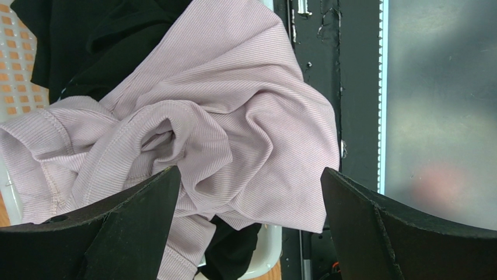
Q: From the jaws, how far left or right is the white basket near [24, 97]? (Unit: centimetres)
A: left: 22.9 centimetres
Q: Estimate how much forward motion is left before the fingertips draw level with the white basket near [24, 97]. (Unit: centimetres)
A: 11.1 centimetres
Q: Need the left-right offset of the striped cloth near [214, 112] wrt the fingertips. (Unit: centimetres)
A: left: 3.1 centimetres
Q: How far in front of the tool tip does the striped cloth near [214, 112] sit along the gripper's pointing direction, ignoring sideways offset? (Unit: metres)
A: 0.072 metres
